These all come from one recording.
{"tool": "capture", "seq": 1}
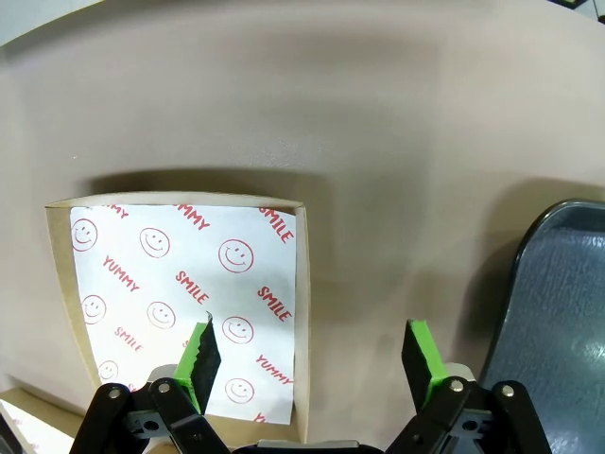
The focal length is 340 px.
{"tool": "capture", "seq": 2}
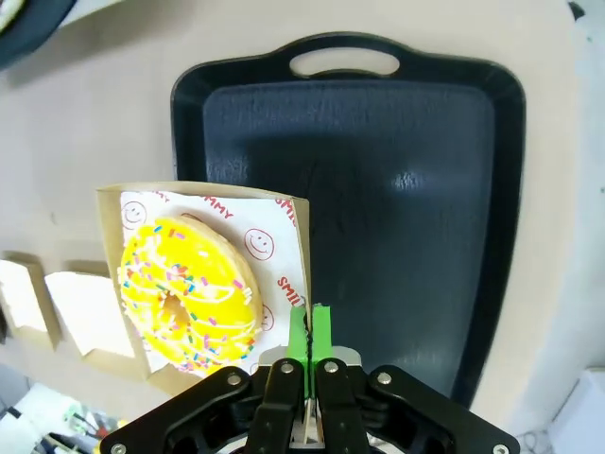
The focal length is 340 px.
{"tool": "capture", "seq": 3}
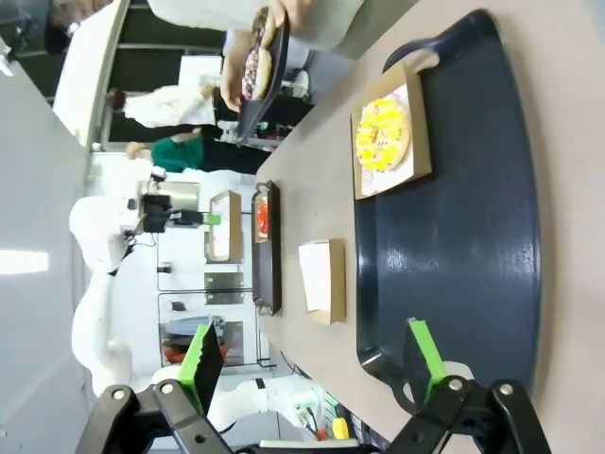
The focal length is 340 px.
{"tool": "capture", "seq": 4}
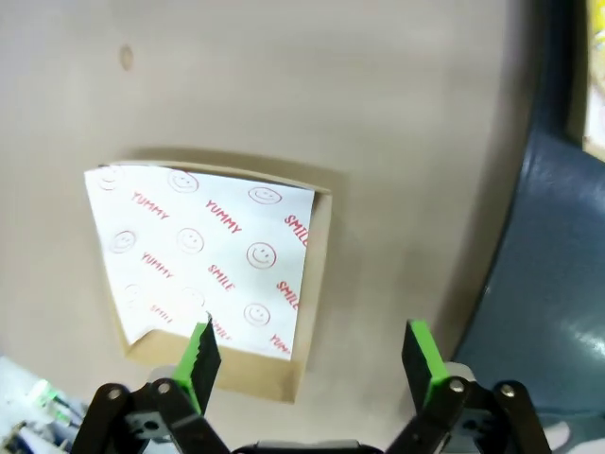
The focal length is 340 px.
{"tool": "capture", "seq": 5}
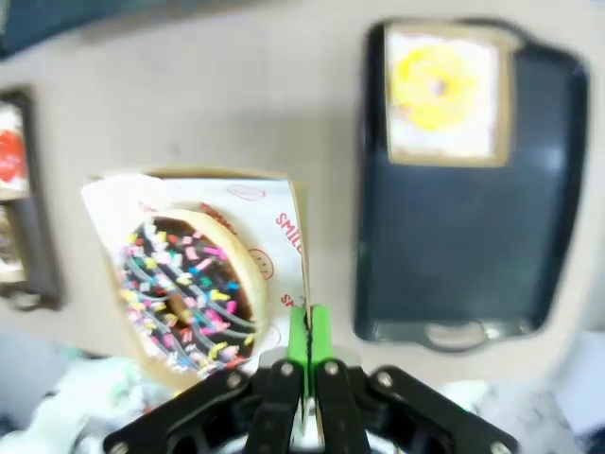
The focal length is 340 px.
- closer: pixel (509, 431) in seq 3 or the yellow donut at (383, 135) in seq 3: Pixel (509, 431) in seq 3
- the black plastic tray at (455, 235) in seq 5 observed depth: 385 mm
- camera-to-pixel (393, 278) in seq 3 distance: 425 mm
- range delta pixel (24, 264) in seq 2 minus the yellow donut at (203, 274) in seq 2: 249 mm
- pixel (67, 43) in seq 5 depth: 342 mm
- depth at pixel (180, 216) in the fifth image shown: 132 mm
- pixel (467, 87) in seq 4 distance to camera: 152 mm
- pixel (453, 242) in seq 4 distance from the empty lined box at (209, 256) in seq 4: 142 mm
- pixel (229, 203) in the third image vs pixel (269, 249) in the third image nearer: Pixel (229, 203) in the third image
